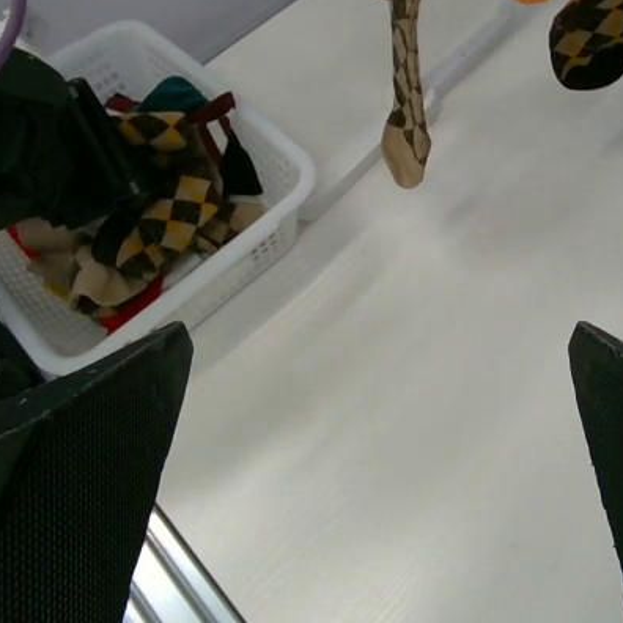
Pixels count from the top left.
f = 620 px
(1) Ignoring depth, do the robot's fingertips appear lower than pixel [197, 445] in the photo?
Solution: No.
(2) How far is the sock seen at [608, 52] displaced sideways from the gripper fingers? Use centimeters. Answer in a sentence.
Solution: In the left-right direction, the sock seen at [608, 52] is displaced from the claw by 18.0 cm right.
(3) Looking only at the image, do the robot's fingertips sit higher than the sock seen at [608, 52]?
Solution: No.
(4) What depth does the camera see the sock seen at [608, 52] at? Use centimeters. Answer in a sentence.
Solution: Relative to the camera, the sock seen at [608, 52] sits at a depth of 49.9 cm.
